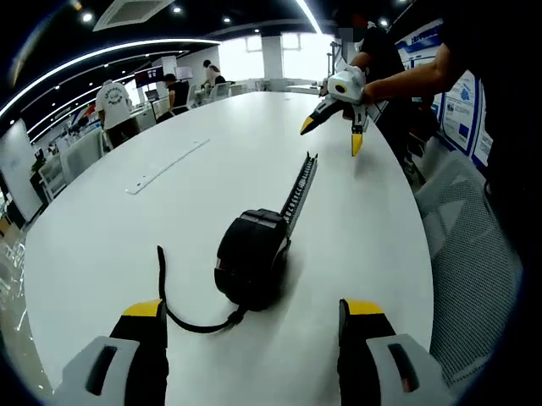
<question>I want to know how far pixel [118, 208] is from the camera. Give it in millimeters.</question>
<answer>293 mm.</answer>
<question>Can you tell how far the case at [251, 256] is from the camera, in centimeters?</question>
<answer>12.7 cm.</answer>
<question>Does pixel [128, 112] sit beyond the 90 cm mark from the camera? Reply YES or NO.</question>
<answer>YES.</answer>
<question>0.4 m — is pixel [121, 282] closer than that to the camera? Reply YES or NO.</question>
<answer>YES.</answer>
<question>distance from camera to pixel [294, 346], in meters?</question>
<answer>0.135 m.</answer>
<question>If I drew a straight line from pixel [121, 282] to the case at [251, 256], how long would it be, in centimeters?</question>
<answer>20.3 cm.</answer>
